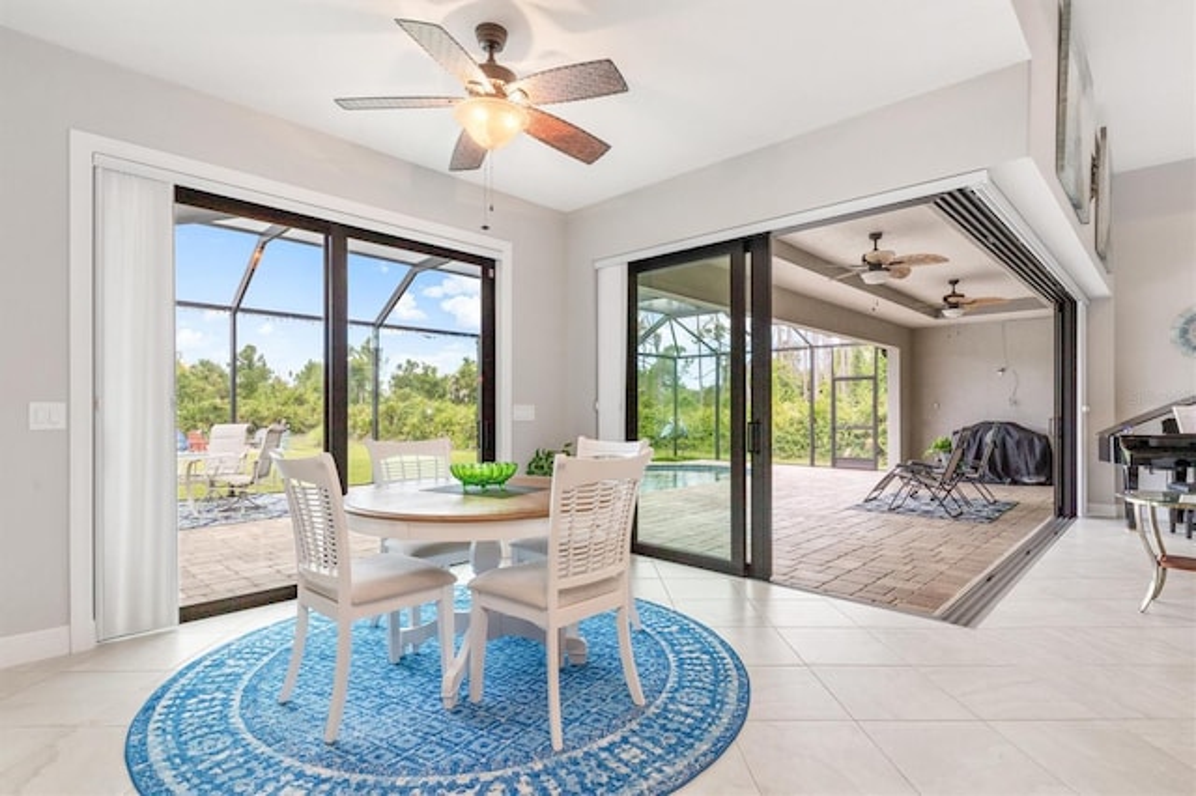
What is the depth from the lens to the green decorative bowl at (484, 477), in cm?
267.2
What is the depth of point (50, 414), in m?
2.688
